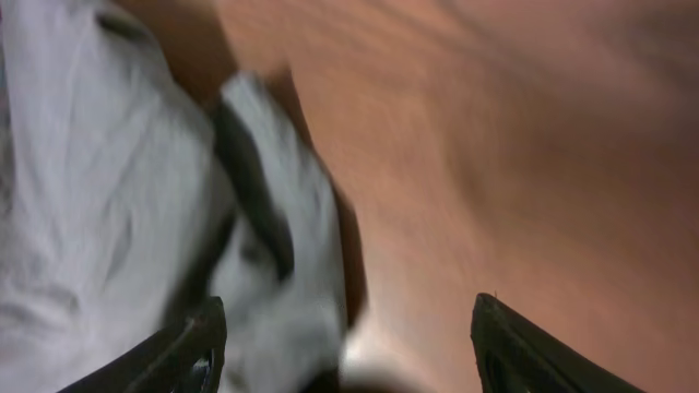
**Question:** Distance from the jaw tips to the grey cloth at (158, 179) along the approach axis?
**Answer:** Estimated 0.123 m.

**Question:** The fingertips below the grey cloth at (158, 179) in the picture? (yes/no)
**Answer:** Yes.

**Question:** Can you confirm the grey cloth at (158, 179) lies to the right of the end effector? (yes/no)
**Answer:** No

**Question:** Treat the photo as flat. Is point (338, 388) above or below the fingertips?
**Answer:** Point (338, 388) appears below the fingertips in the photo.

